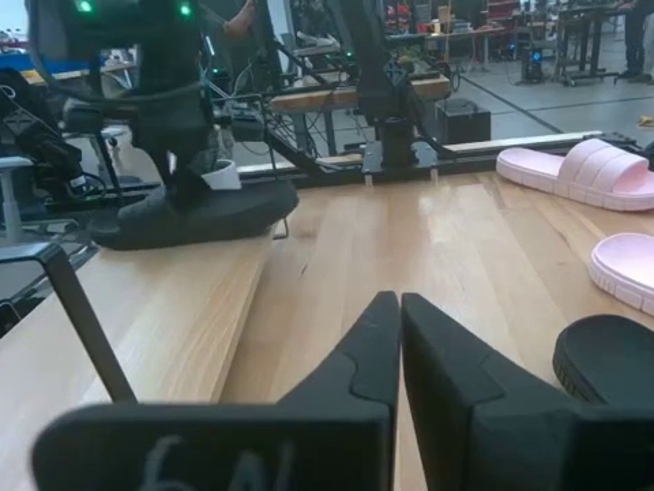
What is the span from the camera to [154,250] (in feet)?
1.639

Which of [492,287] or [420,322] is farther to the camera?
[492,287]

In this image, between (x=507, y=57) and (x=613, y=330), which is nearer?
(x=613, y=330)

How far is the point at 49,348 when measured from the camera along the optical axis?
0.348 m

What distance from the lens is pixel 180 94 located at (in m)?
0.412

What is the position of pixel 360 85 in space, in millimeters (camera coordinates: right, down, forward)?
(51, -239, 658)

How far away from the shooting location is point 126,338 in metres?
0.344

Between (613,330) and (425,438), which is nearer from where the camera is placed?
(425,438)

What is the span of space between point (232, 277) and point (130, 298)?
0.090 m

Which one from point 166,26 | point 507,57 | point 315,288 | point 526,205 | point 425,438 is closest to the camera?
point 425,438

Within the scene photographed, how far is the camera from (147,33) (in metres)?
0.385

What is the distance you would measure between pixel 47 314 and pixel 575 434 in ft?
1.477

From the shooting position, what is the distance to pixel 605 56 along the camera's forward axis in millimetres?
4155

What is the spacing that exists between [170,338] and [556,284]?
0.334 metres

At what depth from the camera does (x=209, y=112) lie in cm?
44.1

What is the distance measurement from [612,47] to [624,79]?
35.7 centimetres

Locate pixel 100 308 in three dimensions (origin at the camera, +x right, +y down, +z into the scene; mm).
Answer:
(-193, 54, 394)

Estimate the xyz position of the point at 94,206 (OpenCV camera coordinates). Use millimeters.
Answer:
(-426, -72, 850)

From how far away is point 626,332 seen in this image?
0.928 ft

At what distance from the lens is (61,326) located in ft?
1.242

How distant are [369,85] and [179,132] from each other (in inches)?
12.91

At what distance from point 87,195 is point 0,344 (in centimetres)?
55.2

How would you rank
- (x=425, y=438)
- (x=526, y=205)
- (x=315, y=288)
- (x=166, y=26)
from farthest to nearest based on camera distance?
(x=526, y=205), (x=315, y=288), (x=166, y=26), (x=425, y=438)
